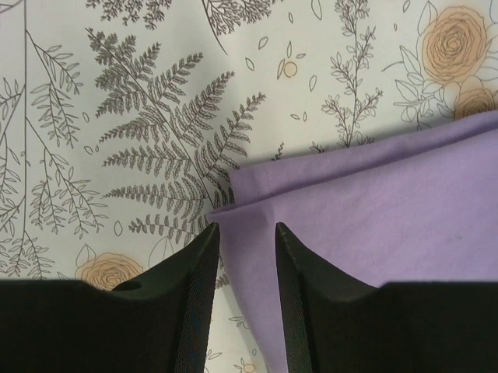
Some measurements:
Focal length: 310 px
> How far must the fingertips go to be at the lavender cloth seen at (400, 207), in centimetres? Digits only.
8.5
